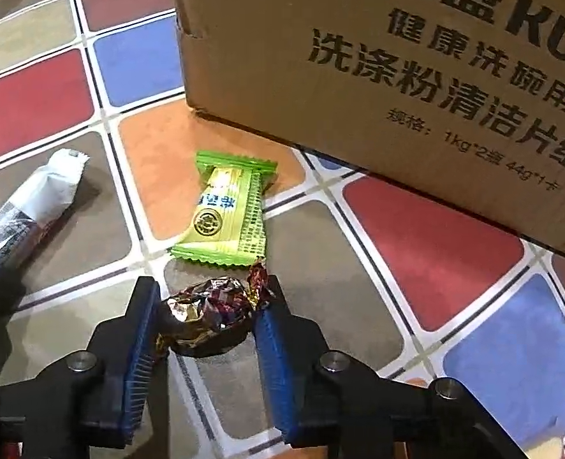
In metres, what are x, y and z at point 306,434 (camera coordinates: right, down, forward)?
(0.006, 0.041, 0.071)

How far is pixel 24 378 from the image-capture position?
108 millimetres

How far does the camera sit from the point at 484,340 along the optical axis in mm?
131

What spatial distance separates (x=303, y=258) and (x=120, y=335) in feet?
0.238

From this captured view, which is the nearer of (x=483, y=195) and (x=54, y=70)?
(x=483, y=195)

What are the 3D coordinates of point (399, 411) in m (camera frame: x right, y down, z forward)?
(0.026, 0.039, 0.075)

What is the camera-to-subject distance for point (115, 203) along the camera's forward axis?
5.64 inches

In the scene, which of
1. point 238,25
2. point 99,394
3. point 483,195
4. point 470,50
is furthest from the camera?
point 483,195

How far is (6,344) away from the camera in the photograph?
0.366ft

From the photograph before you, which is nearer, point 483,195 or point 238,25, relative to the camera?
point 238,25

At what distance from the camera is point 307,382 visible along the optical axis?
3.17 inches

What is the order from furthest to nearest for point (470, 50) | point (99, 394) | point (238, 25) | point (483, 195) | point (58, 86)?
point (58, 86) > point (483, 195) > point (238, 25) > point (470, 50) > point (99, 394)

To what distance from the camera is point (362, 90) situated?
0.121m

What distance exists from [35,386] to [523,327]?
0.534ft

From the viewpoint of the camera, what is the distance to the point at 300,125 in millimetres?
148

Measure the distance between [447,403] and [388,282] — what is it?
68 millimetres

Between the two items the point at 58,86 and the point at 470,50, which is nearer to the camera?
the point at 470,50

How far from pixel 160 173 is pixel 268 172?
44 mm

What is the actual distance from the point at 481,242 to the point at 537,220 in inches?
1.05

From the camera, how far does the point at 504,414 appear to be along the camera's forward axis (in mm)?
118

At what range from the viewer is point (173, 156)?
15.6cm

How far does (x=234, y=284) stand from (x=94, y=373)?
0.168 ft

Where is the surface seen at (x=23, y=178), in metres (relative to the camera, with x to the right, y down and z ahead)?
(-0.112, -0.020, 0.144)
